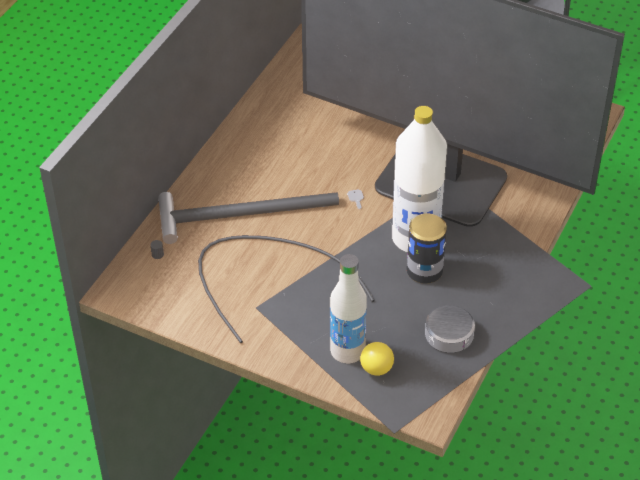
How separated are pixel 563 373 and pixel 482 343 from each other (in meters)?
1.071

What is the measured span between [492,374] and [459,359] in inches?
41.73

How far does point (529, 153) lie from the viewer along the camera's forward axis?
2.679 metres

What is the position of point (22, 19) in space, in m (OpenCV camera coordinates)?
(-0.908, -0.673, 4.527)

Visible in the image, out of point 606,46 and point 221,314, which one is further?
point 221,314

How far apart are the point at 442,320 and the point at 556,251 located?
1362mm

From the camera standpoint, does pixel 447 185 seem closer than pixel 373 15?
No

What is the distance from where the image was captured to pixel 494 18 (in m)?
2.507

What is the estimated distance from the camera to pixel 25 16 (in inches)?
178.61

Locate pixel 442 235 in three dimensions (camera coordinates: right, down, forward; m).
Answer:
(0.214, -0.008, 2.596)

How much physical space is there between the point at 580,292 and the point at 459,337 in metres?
0.265

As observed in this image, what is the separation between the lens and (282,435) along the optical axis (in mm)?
3479

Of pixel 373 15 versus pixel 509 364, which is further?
pixel 509 364

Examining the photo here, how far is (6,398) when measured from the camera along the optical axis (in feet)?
11.667

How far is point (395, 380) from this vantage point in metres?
2.530

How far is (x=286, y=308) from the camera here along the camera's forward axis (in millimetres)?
2640

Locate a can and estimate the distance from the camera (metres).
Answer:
[449,328], 2.562 metres

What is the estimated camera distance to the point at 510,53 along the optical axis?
8.339 ft
